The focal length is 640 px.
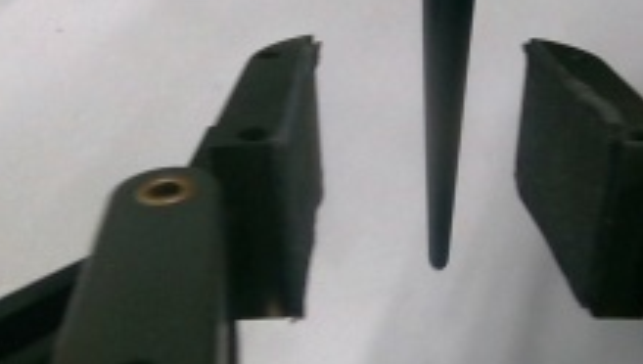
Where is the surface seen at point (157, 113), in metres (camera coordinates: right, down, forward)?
(-0.058, -0.025, 0.232)

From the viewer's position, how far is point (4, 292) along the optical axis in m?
0.19

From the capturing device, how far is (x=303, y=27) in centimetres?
26.7

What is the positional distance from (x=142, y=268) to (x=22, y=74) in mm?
192

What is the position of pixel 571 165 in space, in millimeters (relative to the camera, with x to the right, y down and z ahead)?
(39, -2, 96)

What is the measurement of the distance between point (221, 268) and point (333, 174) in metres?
0.16

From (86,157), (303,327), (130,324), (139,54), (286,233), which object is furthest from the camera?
(139,54)

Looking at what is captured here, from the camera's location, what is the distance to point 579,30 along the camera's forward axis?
0.29 meters

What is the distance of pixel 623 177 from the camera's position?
0.08 metres

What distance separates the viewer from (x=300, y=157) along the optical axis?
0.314ft

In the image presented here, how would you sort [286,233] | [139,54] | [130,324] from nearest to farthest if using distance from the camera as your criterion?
[130,324]
[286,233]
[139,54]

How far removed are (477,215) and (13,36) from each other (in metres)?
0.18

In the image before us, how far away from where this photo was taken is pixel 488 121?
0.826ft

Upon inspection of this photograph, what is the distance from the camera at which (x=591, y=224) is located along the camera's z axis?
0.09 metres

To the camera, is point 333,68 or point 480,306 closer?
point 480,306

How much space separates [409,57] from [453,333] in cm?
11.9

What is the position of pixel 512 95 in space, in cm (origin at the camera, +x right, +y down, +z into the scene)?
(8.1, -3.6, 26.1)

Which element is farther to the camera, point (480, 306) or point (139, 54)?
point (139, 54)

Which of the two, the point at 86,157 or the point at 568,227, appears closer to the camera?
the point at 568,227

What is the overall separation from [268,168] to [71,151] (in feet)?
0.51

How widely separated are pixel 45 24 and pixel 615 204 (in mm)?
226

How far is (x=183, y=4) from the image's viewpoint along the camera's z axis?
0.26 m

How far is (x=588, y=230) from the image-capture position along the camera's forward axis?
90 mm
